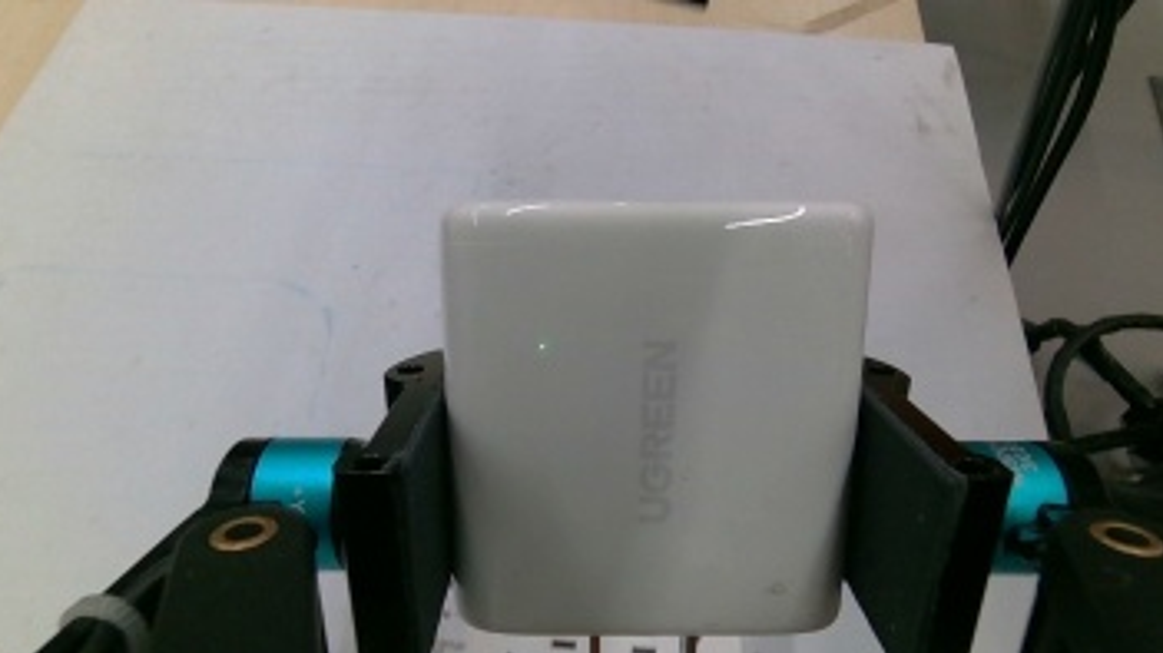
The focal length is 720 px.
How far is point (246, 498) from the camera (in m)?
0.082
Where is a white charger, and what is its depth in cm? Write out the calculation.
Location: (657, 323)
Edge pixels: (657, 207), (657, 631)
Apparent span = 631 - 207 = 424 px
Real span: about 5.2 cm
Distance from the camera = focal length * real span / apparent span = 720 * 5.2 / 424 = 8.8 cm
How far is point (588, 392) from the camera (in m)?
0.084
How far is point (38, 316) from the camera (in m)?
0.314
